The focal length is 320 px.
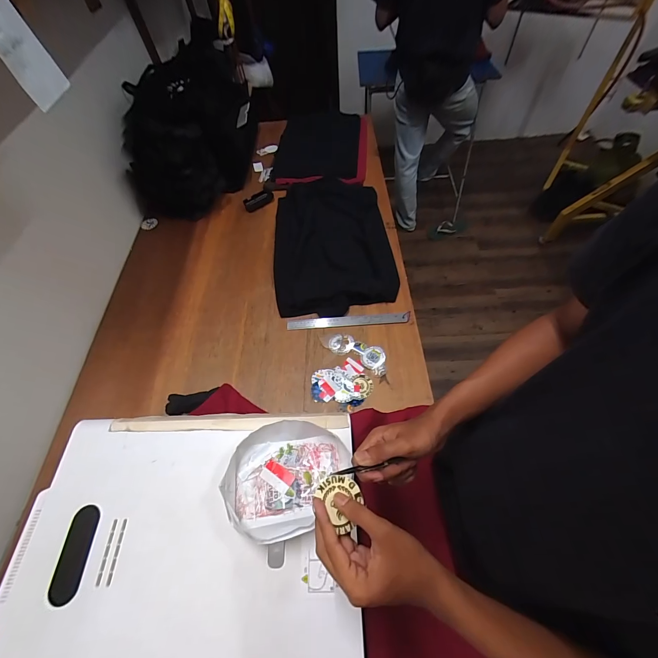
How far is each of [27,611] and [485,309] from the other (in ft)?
6.59

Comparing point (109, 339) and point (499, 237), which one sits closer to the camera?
point (109, 339)

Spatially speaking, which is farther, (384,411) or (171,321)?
(171,321)

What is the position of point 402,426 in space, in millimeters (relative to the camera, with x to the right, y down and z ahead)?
(97, 129, 418)

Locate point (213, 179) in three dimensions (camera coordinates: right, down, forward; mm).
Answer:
(-385, -495, 1049)

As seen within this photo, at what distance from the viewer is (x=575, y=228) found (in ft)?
6.56

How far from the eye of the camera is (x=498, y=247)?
2.12 m

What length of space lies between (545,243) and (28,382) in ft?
8.77

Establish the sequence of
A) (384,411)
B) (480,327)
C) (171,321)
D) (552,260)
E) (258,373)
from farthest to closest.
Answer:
(552,260)
(480,327)
(171,321)
(258,373)
(384,411)

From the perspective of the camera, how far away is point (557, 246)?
6.712 ft

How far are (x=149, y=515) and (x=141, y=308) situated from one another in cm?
61.9

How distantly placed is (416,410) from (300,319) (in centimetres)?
38.4

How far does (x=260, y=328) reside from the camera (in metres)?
0.88

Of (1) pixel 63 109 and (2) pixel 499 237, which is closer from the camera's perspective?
(1) pixel 63 109

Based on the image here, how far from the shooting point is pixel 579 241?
199.7 cm

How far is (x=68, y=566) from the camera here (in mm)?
465

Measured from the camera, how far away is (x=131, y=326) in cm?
89.1

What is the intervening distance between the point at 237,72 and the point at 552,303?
2.04m

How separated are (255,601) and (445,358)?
142.8 centimetres

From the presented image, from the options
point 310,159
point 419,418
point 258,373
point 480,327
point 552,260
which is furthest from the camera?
point 552,260

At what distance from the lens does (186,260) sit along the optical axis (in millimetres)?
1005

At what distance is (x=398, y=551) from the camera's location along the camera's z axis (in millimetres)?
326

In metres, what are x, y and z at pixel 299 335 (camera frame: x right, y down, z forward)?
(-0.080, 0.017, 0.858)
